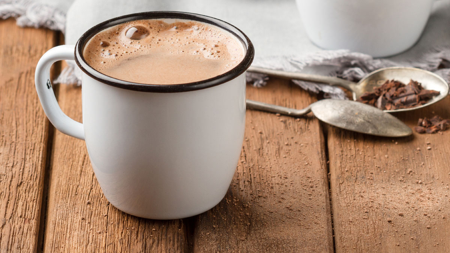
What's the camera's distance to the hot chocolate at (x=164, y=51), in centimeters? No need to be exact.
37 cm
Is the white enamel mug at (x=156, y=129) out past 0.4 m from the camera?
No
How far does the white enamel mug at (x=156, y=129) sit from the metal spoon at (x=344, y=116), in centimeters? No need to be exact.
16 cm
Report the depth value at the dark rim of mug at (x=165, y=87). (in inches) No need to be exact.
13 in
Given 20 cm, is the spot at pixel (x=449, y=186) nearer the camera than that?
No
